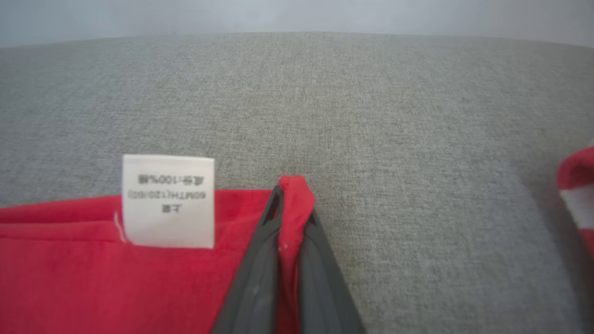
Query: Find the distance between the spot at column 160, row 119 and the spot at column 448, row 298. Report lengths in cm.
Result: 15.3 centimetres
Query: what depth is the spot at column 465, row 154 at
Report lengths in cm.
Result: 10.6 centimetres
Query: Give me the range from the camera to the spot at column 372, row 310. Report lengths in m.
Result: 0.074 metres
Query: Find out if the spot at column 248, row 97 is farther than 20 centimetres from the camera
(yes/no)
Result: no
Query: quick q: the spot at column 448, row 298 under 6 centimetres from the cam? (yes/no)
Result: no
